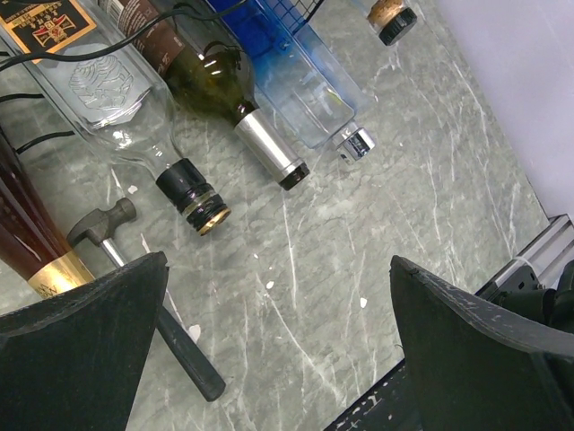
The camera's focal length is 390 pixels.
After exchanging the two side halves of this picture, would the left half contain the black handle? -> no
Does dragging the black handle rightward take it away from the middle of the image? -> no
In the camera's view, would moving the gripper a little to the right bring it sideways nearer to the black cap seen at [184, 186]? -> no
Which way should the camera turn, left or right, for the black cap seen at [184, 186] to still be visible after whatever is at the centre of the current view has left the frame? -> left
